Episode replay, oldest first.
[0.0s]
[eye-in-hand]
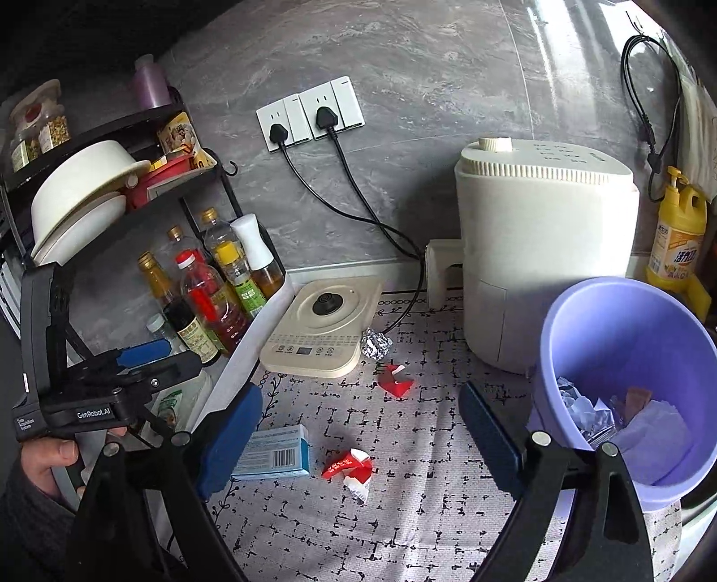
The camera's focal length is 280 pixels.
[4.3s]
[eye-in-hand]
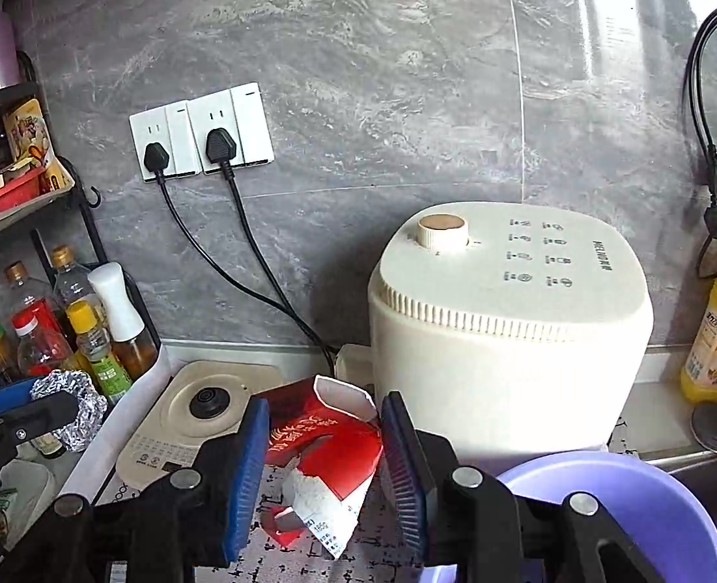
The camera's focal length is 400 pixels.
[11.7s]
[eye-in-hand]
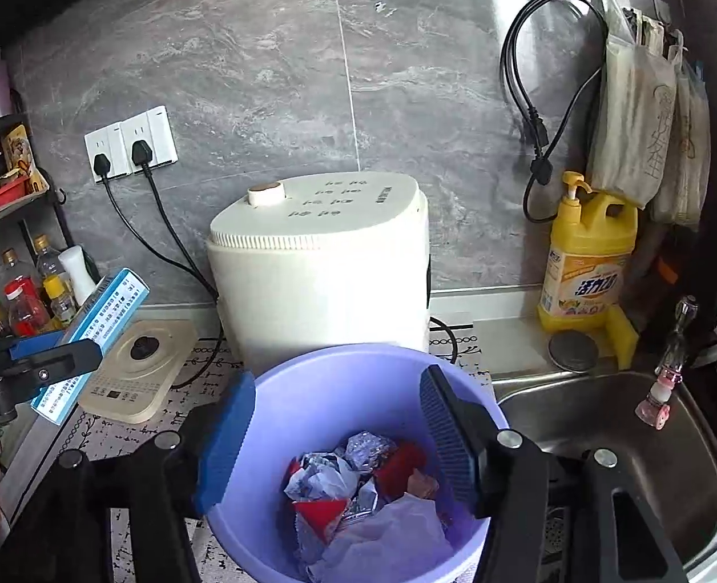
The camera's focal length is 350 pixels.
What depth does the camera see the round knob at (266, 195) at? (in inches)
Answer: Looking through the camera, the round knob at (266, 195) is about 12.9 inches away.
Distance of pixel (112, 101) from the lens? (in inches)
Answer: The depth of pixel (112, 101) is 15.0 inches.
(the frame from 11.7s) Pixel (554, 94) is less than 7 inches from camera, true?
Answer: Nope.
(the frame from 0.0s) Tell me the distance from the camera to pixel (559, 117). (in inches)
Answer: The picture puts pixel (559, 117) at a depth of 10.1 inches.
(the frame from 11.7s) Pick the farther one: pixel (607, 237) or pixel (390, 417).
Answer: Of pixel (607, 237) and pixel (390, 417), the one farther from the camera is pixel (607, 237).
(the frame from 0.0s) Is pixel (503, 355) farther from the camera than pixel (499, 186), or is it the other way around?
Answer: Comparing pixel (503, 355) with pixel (499, 186), the object at greater depth is pixel (503, 355).
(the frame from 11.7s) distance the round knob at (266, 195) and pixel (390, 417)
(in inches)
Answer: Taking depth into account, the round knob at (266, 195) and pixel (390, 417) are 9.4 inches apart.
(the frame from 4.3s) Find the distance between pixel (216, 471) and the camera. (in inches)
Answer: The depth of pixel (216, 471) is 3.1 inches.
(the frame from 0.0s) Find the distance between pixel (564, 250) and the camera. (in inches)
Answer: Pixel (564, 250) is at a depth of 7.2 inches.
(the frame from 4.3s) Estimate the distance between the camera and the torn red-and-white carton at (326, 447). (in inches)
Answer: The depth of the torn red-and-white carton at (326, 447) is 5.2 inches.
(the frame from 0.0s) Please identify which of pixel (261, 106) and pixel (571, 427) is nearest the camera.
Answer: Depth-wise, of pixel (261, 106) and pixel (571, 427), the nearer is pixel (571, 427).
